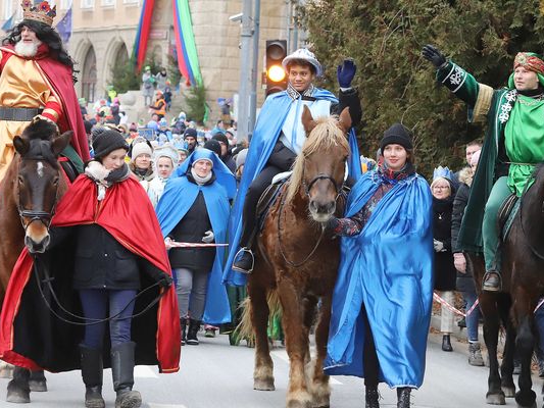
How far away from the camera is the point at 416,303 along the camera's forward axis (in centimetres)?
1031

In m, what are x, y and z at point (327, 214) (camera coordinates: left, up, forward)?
(-0.35, -0.07, 10.01)

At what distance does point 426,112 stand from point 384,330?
31.2ft

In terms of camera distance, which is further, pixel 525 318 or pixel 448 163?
pixel 448 163

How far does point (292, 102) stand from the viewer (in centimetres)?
1181

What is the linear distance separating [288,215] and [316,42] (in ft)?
39.7

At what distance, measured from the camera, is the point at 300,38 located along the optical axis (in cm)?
4204

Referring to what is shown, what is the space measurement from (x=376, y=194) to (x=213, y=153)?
5719 millimetres

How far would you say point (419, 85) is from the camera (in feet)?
62.4

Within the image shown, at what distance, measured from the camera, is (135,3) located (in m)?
75.9

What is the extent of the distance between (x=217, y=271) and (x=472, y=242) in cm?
465

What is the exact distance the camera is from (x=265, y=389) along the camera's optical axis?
11.8 meters

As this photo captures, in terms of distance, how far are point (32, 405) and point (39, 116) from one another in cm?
196

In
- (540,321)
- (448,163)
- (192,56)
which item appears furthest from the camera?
(192,56)

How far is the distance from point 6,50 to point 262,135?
6.62 feet

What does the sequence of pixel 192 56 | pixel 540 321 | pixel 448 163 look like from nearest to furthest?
pixel 540 321 → pixel 448 163 → pixel 192 56

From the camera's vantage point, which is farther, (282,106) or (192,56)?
(192,56)

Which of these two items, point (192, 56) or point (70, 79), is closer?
point (70, 79)

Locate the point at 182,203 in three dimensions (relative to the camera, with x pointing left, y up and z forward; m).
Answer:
(0.91, 0.01, 15.82)

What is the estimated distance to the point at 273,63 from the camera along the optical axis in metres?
20.2

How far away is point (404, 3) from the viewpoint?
62.9 ft

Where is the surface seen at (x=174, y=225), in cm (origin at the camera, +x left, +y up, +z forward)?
(99, -22, 1576)

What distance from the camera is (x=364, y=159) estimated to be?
17027 mm
